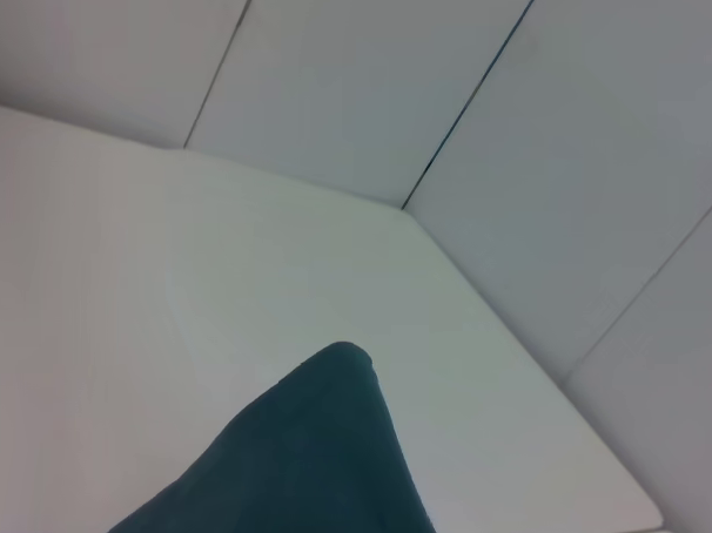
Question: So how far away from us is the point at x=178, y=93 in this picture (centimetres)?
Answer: around 85.5 centimetres

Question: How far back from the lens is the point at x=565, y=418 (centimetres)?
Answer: around 83.5 centimetres

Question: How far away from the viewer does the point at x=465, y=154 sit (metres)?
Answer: around 1.067 metres

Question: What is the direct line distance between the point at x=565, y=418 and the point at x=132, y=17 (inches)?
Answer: around 26.0 inches

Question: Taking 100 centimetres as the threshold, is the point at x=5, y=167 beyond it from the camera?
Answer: no

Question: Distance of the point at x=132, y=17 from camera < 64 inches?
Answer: yes

